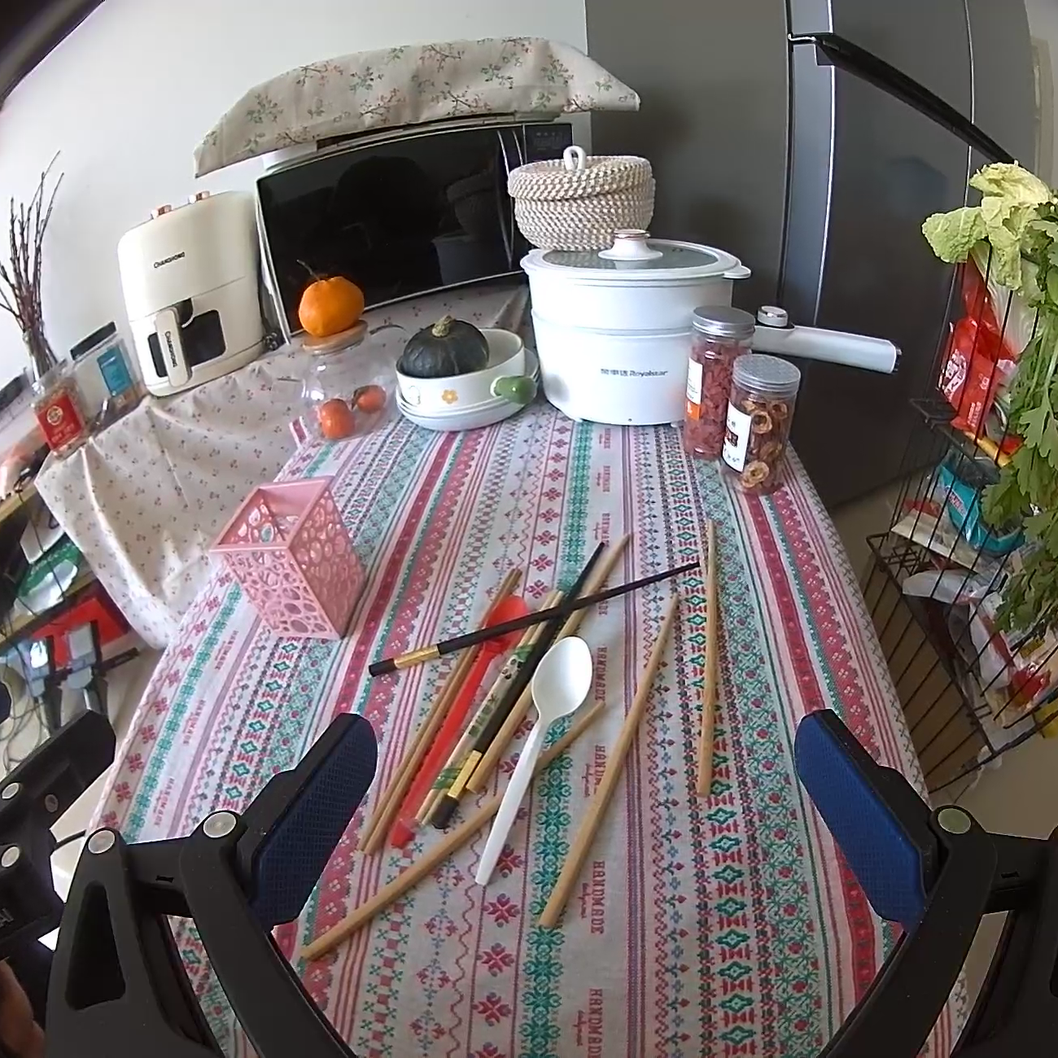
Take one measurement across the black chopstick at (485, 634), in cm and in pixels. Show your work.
True size ≈ 24.9 cm
Edge pixels: (369, 671), (698, 567)
Size in pixels = sqrt((698 - 369)^2 + (671 - 567)^2) = 345 px
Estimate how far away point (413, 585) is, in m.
0.378
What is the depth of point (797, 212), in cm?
46.7
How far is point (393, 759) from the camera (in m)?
0.274
